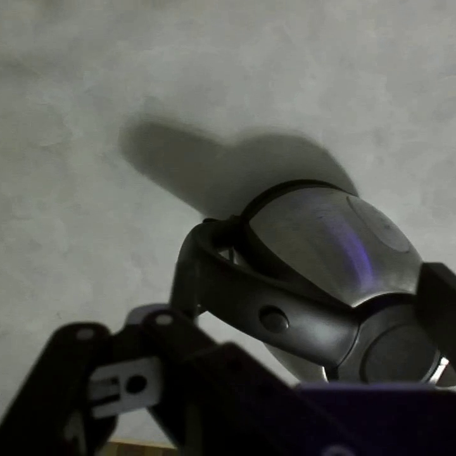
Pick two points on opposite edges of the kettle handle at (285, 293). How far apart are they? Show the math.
Real span ~ 12.7 cm
Opposite edges: (179, 254), (358, 320)
Span in the image = sqrt((358 - 179)**2 + (320 - 254)**2) = 191 px
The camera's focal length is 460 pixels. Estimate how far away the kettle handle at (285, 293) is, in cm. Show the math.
Distance = focal length * real span / span in the image = 460 * 12.7 / 191 = 30.6 cm
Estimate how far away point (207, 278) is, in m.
0.299
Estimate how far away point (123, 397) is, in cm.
11.4
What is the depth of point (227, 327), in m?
0.540
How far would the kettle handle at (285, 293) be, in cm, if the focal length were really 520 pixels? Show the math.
Distance = focal length * real span / span in the image = 520 * 12.7 / 191 = 34.6 cm
